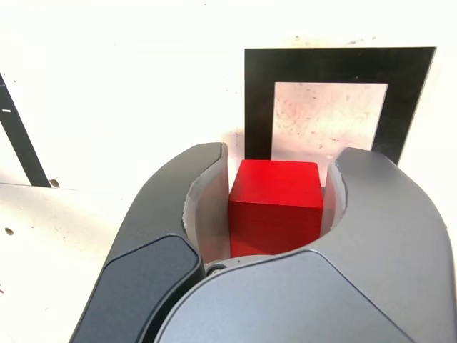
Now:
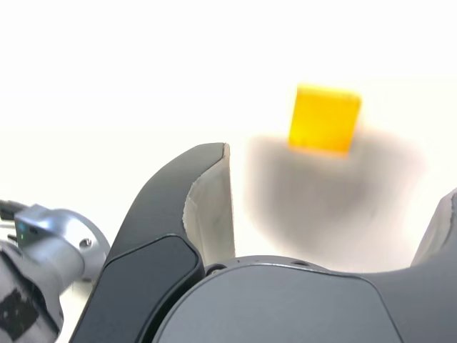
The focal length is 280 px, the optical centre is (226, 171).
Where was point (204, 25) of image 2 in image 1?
out of view
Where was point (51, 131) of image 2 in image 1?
out of view
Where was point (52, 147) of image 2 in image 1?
out of view
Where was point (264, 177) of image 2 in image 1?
out of view
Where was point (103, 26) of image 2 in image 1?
out of view
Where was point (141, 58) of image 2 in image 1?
out of view
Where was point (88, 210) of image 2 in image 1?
out of view
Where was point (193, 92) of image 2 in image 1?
out of view
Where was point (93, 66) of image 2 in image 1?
out of view
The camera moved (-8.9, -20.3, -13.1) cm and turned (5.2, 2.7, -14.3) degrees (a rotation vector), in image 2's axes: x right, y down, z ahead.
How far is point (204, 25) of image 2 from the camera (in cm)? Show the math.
Same point in image 1: out of view, so can't triangulate
Depth by eye ≈ 21.5 cm
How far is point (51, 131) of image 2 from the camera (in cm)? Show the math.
Same point in image 1: out of view, so can't triangulate
Depth by eye ≈ 29.2 cm
